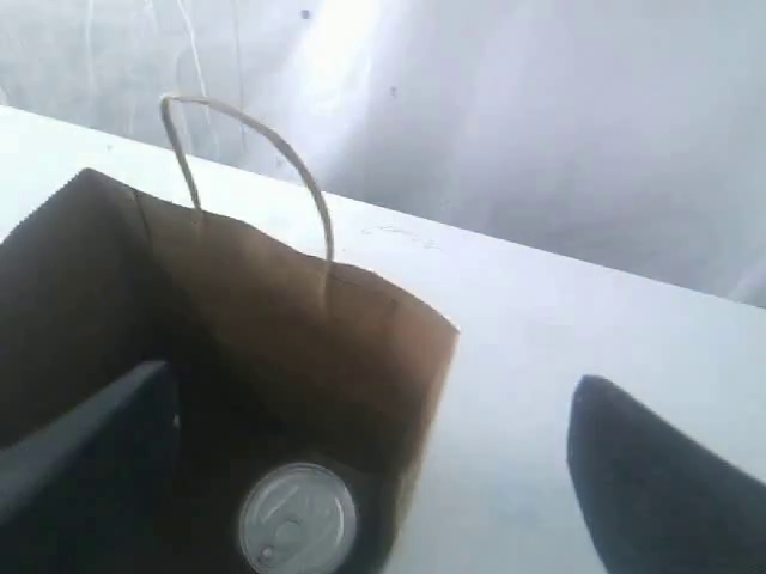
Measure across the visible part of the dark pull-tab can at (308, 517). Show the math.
Actual size: about 8.9 cm
Edges: (238, 517), (356, 517)
Size in the image = 356 - 238 = 118 px
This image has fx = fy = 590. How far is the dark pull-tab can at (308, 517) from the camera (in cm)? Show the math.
Depth = focal length * actual size / size in the image = 590 * 8.9 / 118 = 44.5 cm
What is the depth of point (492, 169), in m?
0.70
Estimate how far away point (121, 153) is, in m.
0.72
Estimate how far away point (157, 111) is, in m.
0.80
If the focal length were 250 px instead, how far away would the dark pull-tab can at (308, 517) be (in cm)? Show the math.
Depth = focal length * actual size / size in the image = 250 * 8.9 / 118 = 18.9 cm
